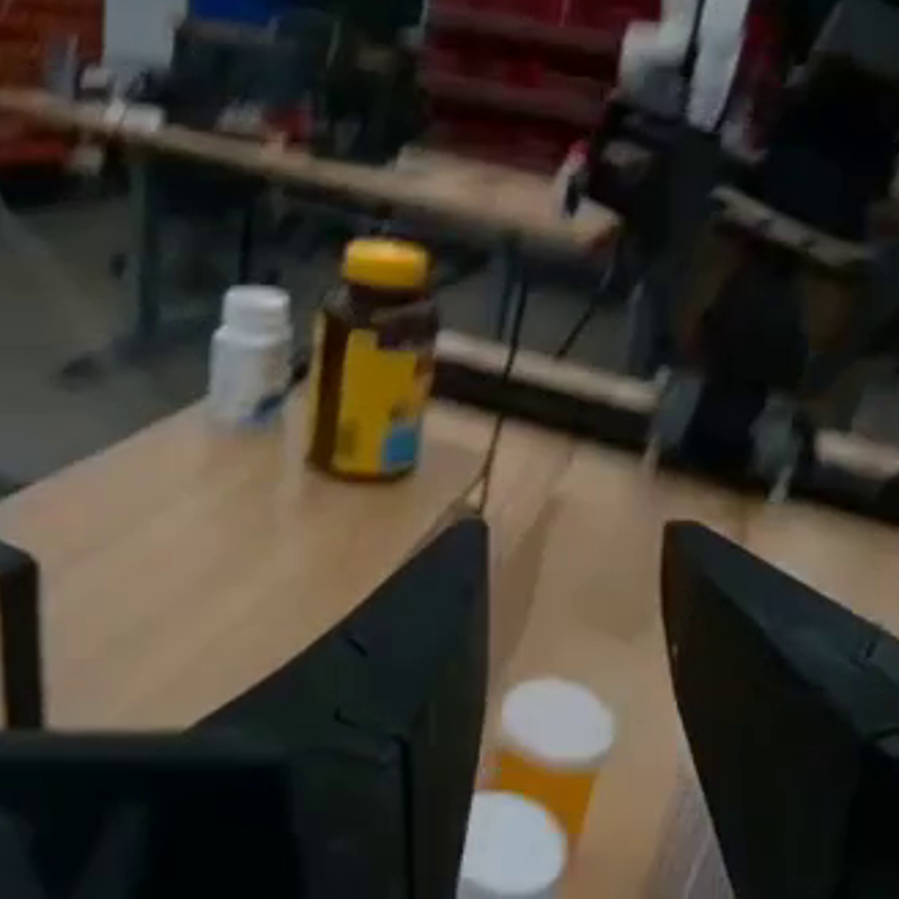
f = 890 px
Prompt: Would the small white bottle need to be nudged right or left to be horizontally centred in the image?
Response: Right

Prompt: Is the small white bottle over 3 in across?
Response: No

Prompt: Where the small white bottle at pixel (x=253, y=349) currently is, that's where the yellow lid at pixel (x=385, y=264) should go; what's the move in the camera's left/right, up/down and forward/back directions?
Response: 3.6 in left / 1.8 in down / 2.2 in forward

